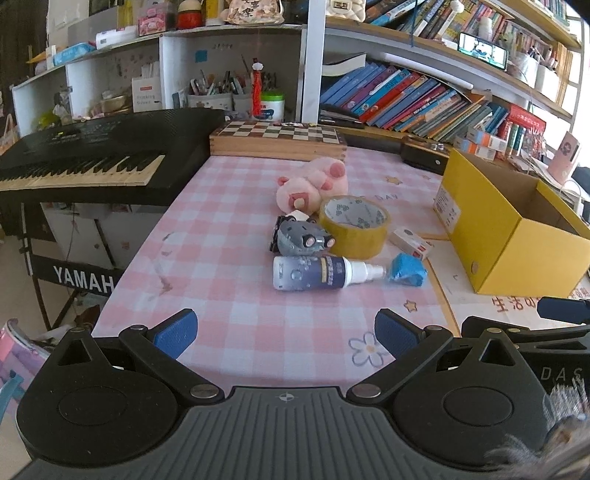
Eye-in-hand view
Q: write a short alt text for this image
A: A gripper faces a table with a pink checked cloth holding a plush pig, a roll of tape, a bottle and an open yellow box.
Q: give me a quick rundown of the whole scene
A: A black gripper with blue pads is in front of a table covered in pink gingham, with small items grouped in the middle and an open yellow box on the right. A Yamaha keyboard stands on the left. Shelves behind hold lots of books, pens and containers.
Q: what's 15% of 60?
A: It's 9
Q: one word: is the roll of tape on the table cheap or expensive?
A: Unknown
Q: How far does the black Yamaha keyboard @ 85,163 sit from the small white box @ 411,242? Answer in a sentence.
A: The distance separating the small white box @ 411,242 and the black Yamaha keyboard @ 85,163 is roughly 67.4 cm.
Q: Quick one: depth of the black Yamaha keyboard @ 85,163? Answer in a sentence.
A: The black Yamaha keyboard @ 85,163 lies at roughly 49.5 cm from the camera.
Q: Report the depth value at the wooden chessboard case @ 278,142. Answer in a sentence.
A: The camera is separated from the wooden chessboard case @ 278,142 by 52.2 cm.
